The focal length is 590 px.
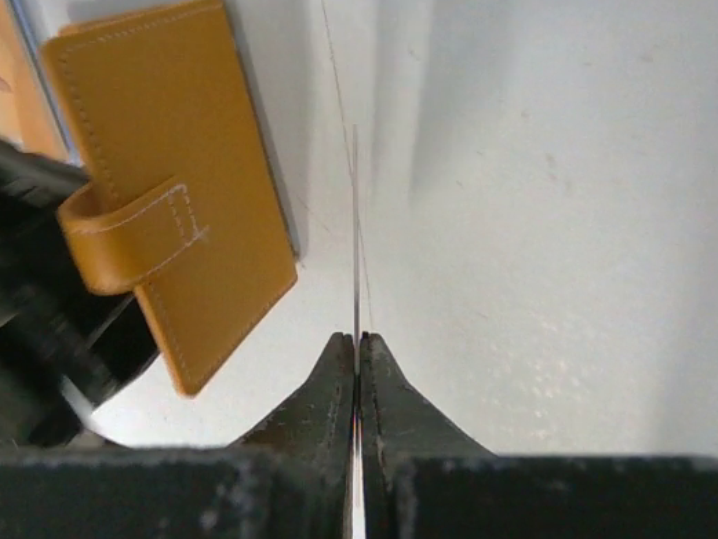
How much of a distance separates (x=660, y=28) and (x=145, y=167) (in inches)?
5.41

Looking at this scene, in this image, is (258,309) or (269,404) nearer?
(258,309)

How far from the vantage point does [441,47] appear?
0.171 meters

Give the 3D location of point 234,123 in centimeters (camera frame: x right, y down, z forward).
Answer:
(-4.1, -4.9, 19.8)

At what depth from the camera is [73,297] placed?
0.553 feet

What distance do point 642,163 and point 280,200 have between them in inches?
4.99

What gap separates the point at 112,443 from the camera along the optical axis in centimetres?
41.0

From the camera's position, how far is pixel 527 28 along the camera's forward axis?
6.22 inches

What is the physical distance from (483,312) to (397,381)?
107 millimetres

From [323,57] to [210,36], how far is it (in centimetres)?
3.5

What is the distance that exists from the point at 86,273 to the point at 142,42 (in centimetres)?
6.3

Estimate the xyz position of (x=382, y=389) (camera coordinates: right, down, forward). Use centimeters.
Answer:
(0.4, 2.1, 10.4)

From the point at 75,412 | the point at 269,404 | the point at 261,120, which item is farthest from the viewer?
the point at 269,404

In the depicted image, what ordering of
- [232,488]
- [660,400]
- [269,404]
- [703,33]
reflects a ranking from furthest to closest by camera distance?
[269,404] → [660,400] → [703,33] → [232,488]

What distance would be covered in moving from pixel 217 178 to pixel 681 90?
0.134 m

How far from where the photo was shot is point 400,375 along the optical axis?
113mm

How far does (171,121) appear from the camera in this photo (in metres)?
0.169

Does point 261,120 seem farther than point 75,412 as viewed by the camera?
Yes

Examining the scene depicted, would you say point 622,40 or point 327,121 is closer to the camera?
point 622,40

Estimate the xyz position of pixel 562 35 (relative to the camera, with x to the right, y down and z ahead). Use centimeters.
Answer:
(5.3, -6.1, 15.5)

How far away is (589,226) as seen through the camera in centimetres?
17.6

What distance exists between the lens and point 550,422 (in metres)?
0.220

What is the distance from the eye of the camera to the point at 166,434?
1.208ft
